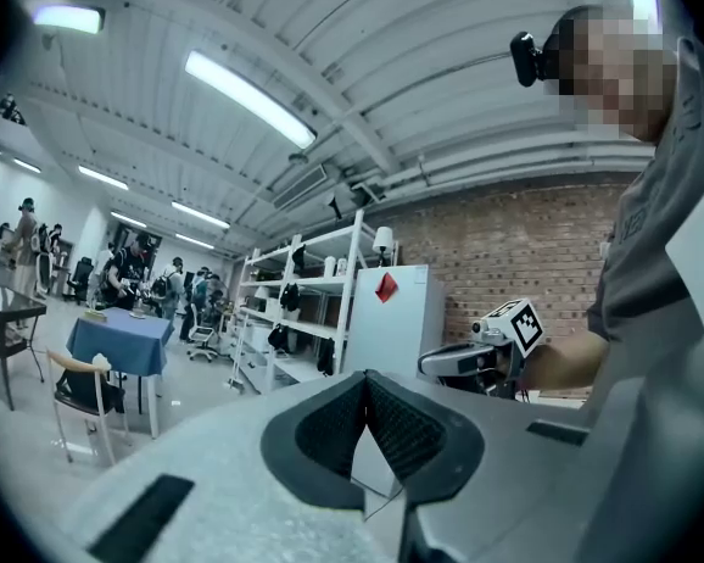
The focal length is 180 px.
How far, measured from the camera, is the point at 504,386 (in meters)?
0.209

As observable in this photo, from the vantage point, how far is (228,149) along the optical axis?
6.185 ft

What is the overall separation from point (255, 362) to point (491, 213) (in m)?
2.943

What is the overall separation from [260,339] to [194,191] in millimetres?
3345

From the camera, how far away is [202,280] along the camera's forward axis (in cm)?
331.1

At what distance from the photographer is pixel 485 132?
1.215 m

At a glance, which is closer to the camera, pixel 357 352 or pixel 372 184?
pixel 357 352

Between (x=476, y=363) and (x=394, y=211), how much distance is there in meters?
2.195

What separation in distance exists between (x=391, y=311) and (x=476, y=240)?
1.043 m

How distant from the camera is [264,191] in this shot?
8.878 feet

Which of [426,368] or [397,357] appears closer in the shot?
[426,368]

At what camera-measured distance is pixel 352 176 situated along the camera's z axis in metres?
2.113

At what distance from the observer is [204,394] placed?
1.588 metres

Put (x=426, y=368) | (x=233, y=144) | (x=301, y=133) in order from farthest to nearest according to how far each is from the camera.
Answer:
(x=233, y=144) > (x=301, y=133) > (x=426, y=368)

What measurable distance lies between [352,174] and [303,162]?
749 mm

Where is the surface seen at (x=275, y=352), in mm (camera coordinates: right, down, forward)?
(-816, 762, 1830)

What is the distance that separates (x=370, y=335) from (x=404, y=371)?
1.027 ft

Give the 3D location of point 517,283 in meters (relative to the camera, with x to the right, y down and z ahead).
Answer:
(1.246, 0.015, 1.111)

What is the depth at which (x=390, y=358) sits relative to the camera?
1038 mm

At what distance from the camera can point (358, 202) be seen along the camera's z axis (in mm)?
2266

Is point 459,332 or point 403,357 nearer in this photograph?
point 403,357

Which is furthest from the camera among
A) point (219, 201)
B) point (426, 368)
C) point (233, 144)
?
point (219, 201)

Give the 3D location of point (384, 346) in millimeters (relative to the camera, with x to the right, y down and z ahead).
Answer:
(197, 402, 1087)
